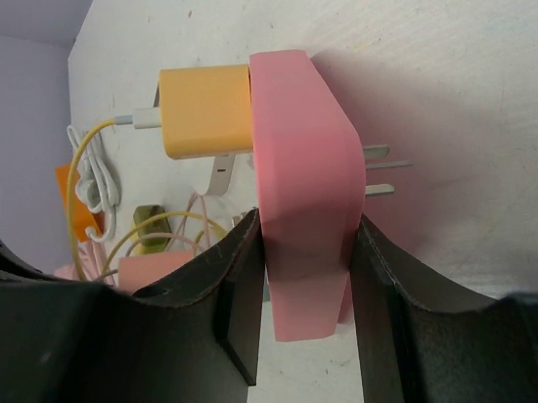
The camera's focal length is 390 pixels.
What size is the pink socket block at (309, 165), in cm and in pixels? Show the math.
Real span ≈ 14.1 cm
Edge pixels: (298, 50), (327, 335)
Span in the image = sqrt((327 - 298)^2 + (335 - 50)^2) = 286 px
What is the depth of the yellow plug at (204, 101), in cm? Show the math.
Real span ≈ 4.2 cm
Edge pixels: (203, 68), (208, 155)
Span in the image = sqrt((208 - 203)^2 + (155 - 68)^2) = 87 px
Depth = focal length * real span / span in the image = 390 * 4.2 / 87 = 18.8 cm
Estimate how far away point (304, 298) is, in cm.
15.3
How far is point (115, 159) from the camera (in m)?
0.526
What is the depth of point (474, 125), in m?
0.150
